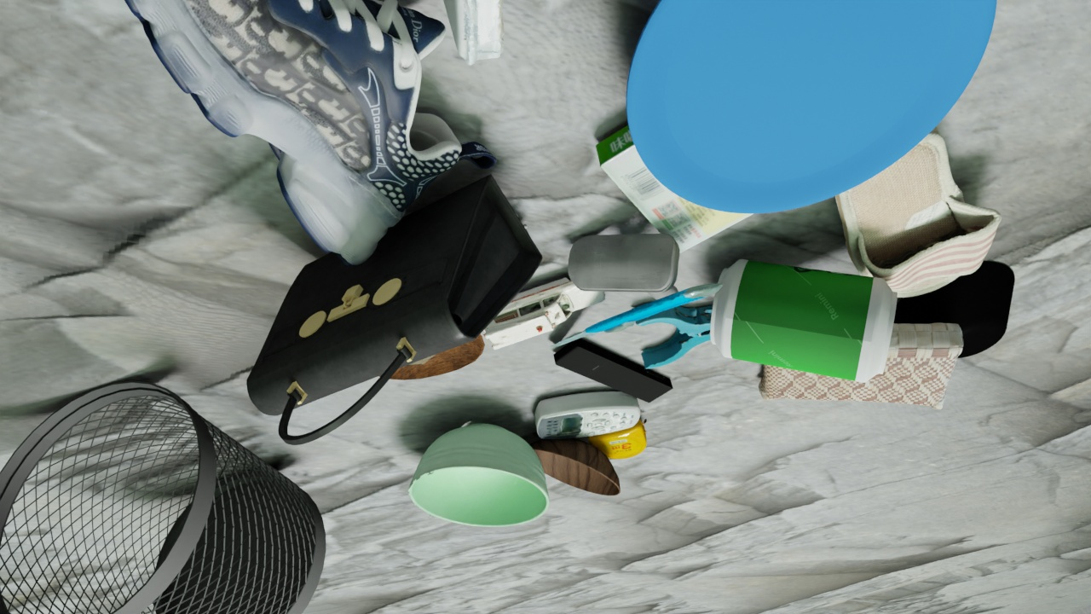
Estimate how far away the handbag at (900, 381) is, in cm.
79.7
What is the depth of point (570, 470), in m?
0.88
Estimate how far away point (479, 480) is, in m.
0.81
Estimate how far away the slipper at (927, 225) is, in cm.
64.3
